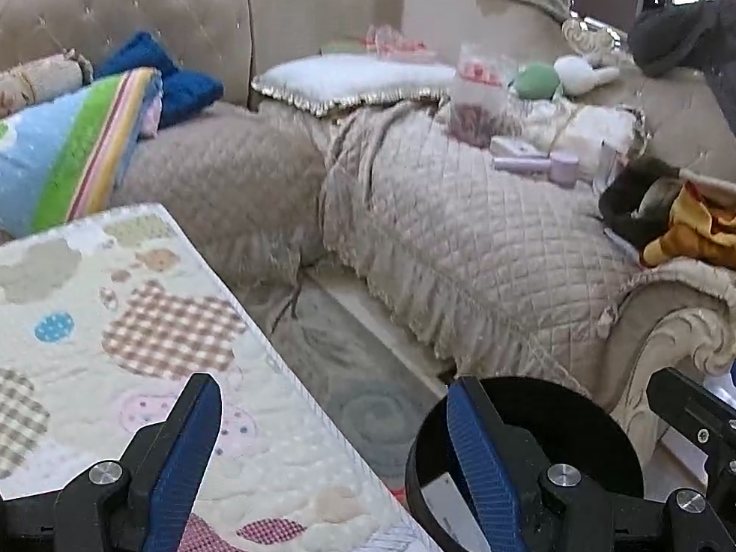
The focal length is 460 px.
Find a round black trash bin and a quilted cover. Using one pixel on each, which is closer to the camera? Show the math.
Round black trash bin: pixel (574, 432), depth ≈ 37.6 cm
Quilted cover: pixel (504, 270), depth ≈ 80.2 cm
Comparison: 37.6 < 80.2
Closer to the camera: round black trash bin
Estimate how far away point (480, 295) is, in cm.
85.5
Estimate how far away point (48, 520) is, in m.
0.066
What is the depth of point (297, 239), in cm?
127.0
